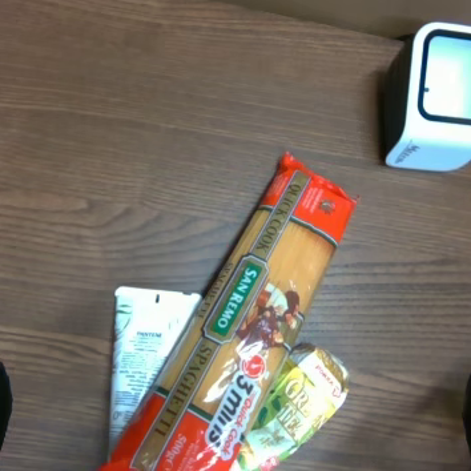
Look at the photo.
- end effector lateral offset to the yellow-green packet: Right by 6.0 cm
- the cream tube offset from the gripper tips along pointing direction: 23.3 cm
- forward end effector travel left to the yellow-green packet: 17.8 cm
- side offset from the jaws to the cream tube: Left by 6.7 cm
